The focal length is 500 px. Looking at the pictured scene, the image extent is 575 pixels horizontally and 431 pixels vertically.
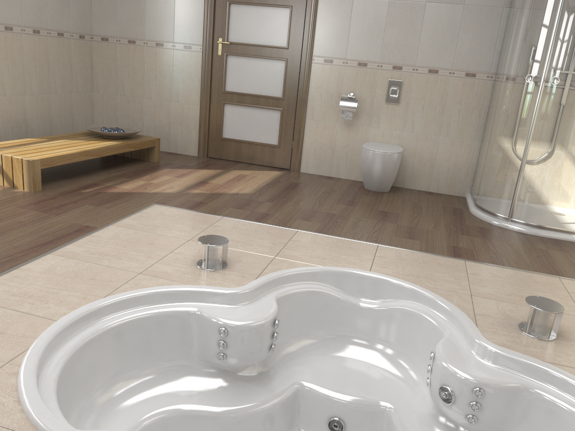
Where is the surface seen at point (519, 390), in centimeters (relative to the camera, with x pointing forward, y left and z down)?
(182, -85, 64)

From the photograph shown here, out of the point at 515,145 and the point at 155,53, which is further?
the point at 155,53

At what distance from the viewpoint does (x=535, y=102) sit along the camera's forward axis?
11.0 feet

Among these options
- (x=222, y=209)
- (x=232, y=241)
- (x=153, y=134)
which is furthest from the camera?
(x=153, y=134)

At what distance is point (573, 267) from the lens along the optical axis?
2938mm

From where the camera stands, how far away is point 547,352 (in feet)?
6.43

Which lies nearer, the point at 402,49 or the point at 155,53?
the point at 402,49

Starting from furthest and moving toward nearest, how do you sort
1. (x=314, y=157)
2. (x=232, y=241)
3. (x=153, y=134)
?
(x=153, y=134) → (x=314, y=157) → (x=232, y=241)

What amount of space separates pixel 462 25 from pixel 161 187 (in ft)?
9.05

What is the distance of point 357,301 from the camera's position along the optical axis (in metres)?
2.51

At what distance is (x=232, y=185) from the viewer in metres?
4.03

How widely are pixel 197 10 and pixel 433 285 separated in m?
3.50

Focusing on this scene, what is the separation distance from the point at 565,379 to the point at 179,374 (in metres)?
1.51

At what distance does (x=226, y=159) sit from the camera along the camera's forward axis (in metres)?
4.97

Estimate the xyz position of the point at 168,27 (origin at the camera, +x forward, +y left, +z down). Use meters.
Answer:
(4.76, 1.14, -1.80)

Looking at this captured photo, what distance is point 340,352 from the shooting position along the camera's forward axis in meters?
2.51

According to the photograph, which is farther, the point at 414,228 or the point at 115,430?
the point at 414,228

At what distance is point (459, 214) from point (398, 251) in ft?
3.88

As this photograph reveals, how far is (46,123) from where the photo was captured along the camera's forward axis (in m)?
4.59

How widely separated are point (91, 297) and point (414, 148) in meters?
3.22

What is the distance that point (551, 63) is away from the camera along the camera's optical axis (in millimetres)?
3273

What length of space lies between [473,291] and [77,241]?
6.66 feet

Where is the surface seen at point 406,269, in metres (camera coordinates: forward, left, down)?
(2.66, -0.64, 0.29)
